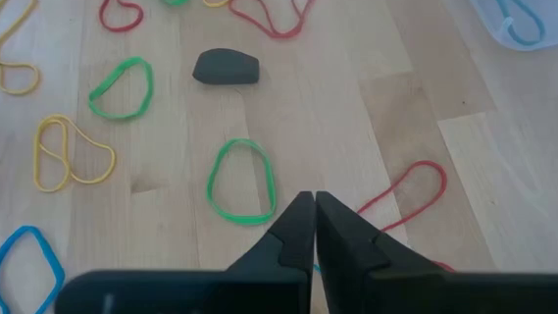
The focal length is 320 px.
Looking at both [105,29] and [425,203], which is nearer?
[425,203]

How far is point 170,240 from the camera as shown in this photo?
0.722ft

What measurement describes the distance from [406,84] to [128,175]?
0.744 feet

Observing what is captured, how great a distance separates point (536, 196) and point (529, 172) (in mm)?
18

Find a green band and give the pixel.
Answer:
[240,182]

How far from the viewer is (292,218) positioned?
0.084m

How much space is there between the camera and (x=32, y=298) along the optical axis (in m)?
0.212

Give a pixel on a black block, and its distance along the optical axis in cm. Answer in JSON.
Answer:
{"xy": [225, 66], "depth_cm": 25.2}

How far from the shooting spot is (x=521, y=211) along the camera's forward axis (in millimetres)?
209

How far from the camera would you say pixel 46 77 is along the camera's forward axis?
28.5 centimetres

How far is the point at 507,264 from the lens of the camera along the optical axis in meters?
0.197

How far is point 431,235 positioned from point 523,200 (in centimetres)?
6.7

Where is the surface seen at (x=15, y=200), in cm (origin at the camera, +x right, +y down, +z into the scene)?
(-20.2, 3.3, 24.1)

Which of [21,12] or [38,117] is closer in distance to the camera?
[38,117]

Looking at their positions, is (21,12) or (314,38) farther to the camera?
(21,12)

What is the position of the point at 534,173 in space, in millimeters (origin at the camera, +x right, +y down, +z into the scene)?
(177, 11, 218)

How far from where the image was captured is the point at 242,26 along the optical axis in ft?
0.946

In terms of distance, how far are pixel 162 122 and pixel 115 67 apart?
0.077 metres

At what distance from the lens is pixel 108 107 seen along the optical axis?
267 millimetres
